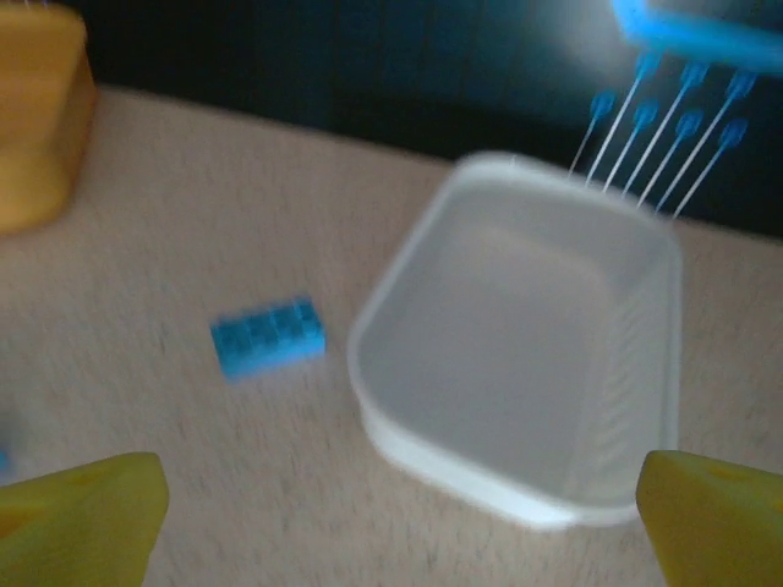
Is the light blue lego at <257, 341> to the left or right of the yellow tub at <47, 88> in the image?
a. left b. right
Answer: b
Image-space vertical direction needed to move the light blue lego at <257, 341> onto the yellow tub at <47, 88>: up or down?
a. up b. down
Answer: a
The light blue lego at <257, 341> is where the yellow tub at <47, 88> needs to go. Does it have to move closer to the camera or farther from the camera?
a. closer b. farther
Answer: a
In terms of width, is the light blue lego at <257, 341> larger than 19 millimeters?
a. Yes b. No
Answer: a
